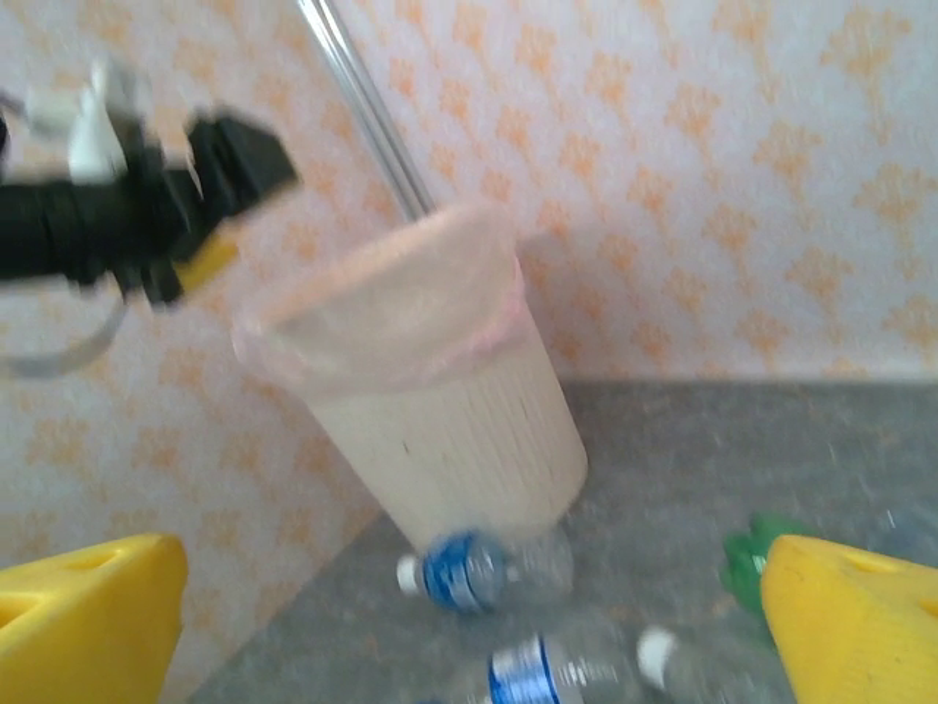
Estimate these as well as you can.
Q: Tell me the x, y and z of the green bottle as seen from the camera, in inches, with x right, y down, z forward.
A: (6.8, 5.0, 14.2)
